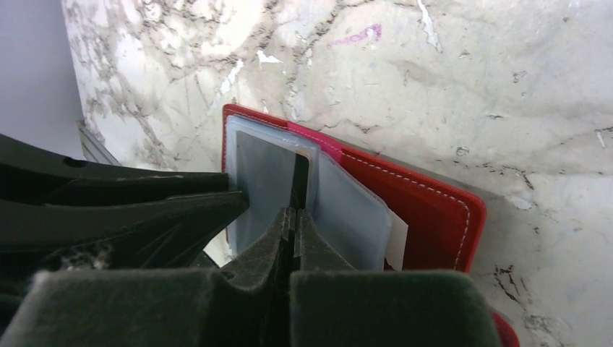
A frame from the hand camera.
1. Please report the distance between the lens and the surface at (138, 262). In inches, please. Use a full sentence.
From the viewpoint of this photo, the surface at (138, 262) is 6.0in away.
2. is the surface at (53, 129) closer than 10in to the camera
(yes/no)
No.
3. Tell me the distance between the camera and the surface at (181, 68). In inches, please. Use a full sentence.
The surface at (181, 68) has a depth from the camera of 9.2in.
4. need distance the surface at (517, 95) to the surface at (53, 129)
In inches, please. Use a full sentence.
The actual distance between the surface at (517, 95) and the surface at (53, 129) is close to 26.8in.
